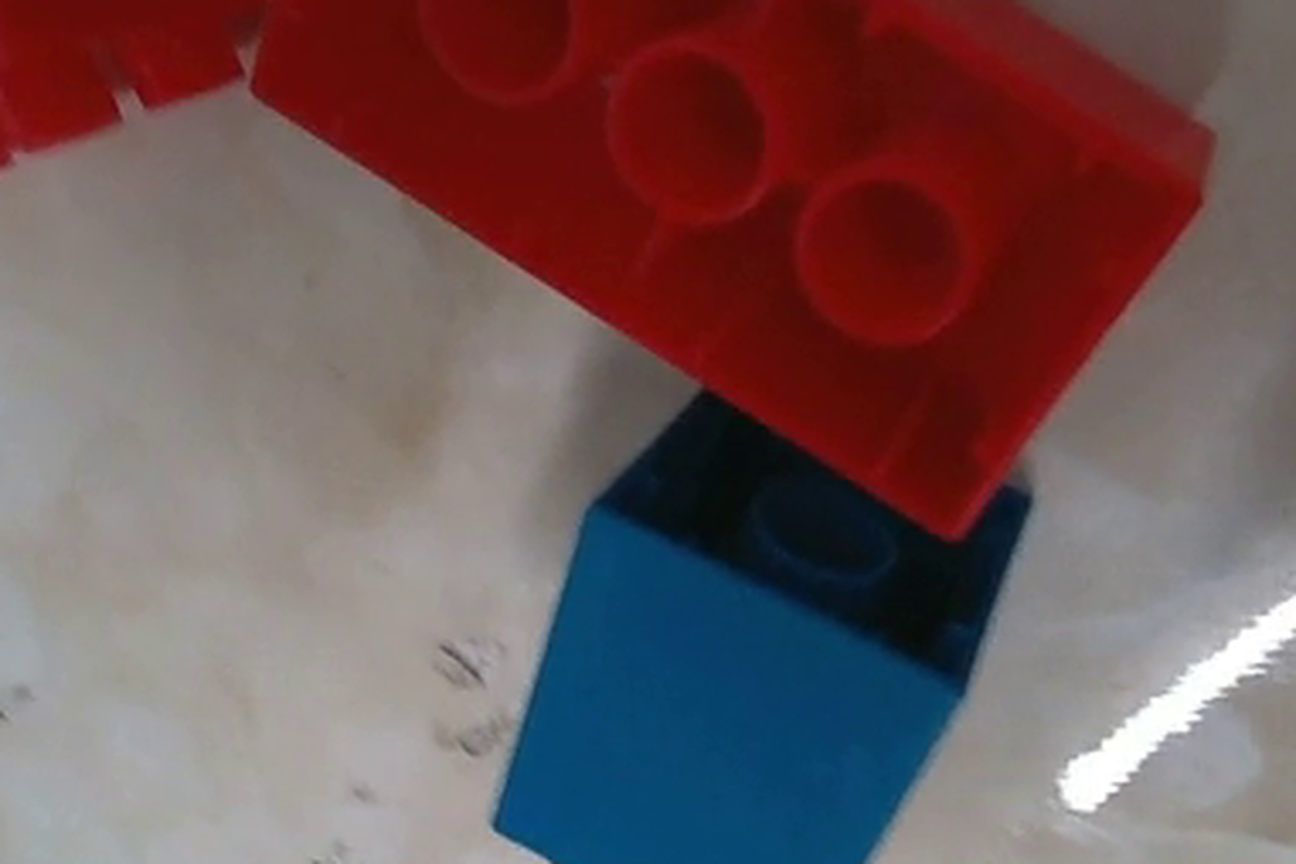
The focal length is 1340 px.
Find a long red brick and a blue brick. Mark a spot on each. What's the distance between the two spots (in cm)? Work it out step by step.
Long red brick: at (736, 161), depth ≈ 9.6 cm
Blue brick: at (753, 688), depth ≈ 10.3 cm
Gap in the image plane ≈ 3.9 cm
Depth gap = 10.3 − 9.6 = 0.7 cm
Total distance = √(gap in the image plane² + depth gap²) = √(3.9² + 0.7²) = 4.0 cm
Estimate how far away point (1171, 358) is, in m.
0.113
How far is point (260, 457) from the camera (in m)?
0.150
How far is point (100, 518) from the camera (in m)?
0.162
